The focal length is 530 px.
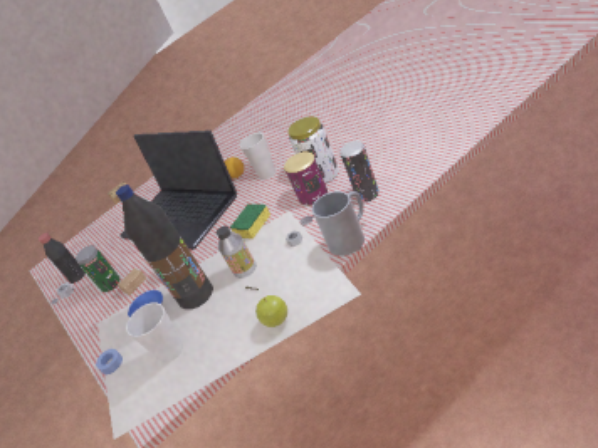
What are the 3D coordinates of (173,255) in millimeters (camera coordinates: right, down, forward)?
(-258, 64, 1064)

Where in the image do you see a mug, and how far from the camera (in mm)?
(340,225), 1064 mm

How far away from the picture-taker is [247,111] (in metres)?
1.824

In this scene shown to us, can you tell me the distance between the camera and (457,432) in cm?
147.7

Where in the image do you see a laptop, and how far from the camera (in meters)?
(188, 180), 1.496 meters

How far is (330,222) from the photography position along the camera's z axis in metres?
1.058

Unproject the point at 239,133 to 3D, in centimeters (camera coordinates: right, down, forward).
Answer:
(-19.7, -29.3, 172.2)

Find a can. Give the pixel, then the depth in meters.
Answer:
(304,178), 1.232 meters

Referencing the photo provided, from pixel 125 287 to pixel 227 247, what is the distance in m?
0.321

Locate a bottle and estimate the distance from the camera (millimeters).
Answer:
(236, 252), 1126 millimeters

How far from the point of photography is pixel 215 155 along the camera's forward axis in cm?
136.9

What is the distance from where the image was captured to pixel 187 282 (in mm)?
1105

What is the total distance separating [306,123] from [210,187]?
1.138 ft

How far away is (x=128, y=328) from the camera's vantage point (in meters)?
1.014

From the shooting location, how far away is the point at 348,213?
106.2 centimetres

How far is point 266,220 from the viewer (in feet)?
4.263
